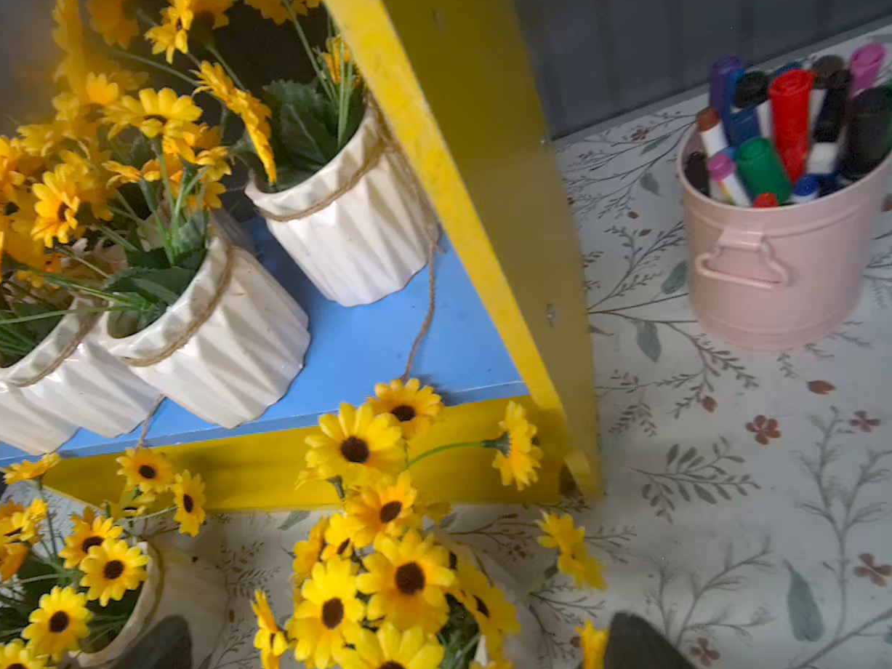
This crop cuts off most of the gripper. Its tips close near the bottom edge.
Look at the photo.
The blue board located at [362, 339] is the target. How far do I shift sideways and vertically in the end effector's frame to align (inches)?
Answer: 1.2 inches left; 1.1 inches down.
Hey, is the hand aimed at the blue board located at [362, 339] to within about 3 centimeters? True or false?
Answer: False.
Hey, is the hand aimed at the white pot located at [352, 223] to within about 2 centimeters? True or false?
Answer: False.
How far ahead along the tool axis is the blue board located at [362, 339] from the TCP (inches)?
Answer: 8.0 inches.
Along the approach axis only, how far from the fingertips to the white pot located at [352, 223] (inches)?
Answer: 7.8 inches.
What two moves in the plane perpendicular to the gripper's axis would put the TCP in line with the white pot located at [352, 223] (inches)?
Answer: 1.3 inches left; 1.4 inches up.
